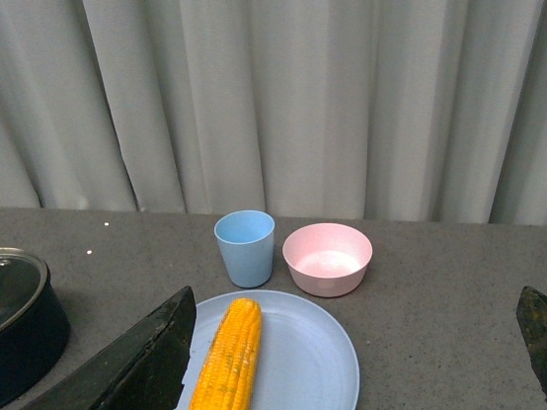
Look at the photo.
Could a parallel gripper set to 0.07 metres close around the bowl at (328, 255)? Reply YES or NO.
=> NO
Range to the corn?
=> 0.334 metres
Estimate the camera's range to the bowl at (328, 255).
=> 0.580 metres
